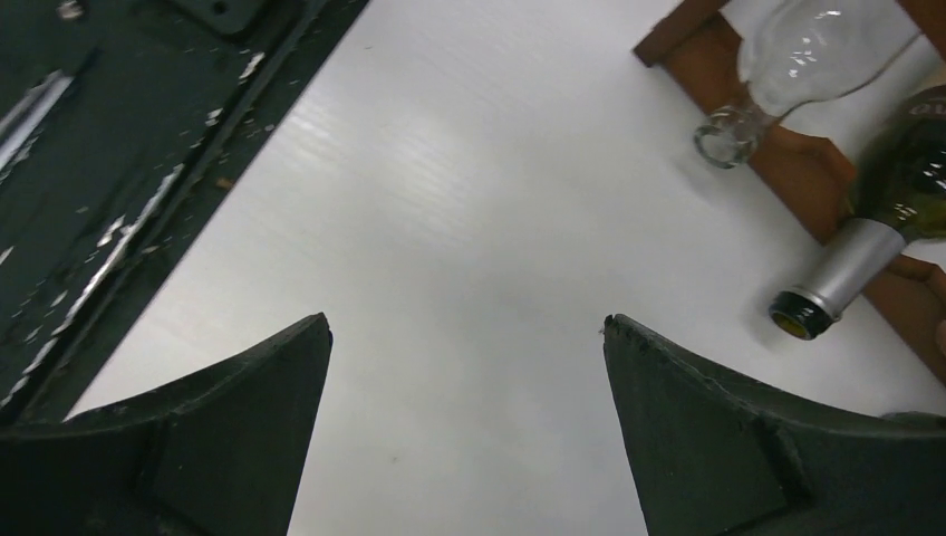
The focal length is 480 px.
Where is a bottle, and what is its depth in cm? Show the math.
Location: (898, 189)
Endpoints: (850, 189), (931, 238)
Size in the image = √((931 - 850)² + (238 - 189)²) = 95 px
Physical size ≈ 4.8 cm
Distance = focal length · physical size / size in the image = 480 · 4.8 / 95 = 24.3 cm
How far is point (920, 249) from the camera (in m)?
0.311
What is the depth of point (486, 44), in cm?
26.6
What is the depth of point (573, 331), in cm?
26.9
